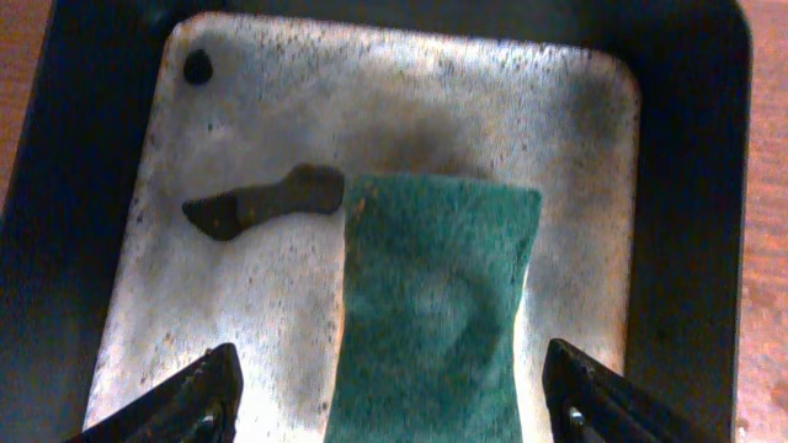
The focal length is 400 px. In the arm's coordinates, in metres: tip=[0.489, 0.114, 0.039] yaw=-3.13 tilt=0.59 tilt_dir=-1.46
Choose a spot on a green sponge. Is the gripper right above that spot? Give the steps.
Green sponge: pixel (441, 229)
Spot straight below the gripper: (394, 353)
Gap right in the image ≈ 0.012 m
Gap up in the image ≈ 0.034 m
Image right, in the arm's axes = (cos(yaw), sin(yaw)) = (cos(-3.13), sin(-3.13)) = (-1.000, -0.012)
Image up, in the arm's axes = (-sin(yaw), cos(yaw)) = (0.012, -1.000)
Move = gap right · image right + gap up · image up = 0.012 · (-1.000, -0.012) + 0.034 · (0.012, -1.000) = (-0.012, -0.034) m
New position = tip + move = (0.489, 0.114) + (-0.012, -0.034) = (0.477, 0.080) m
Distance to move = √((-0.012)² + (-0.034)²) = 0.036 m
Lined up (within 0.02 m)? 0.036 ≥ 0.02, so no
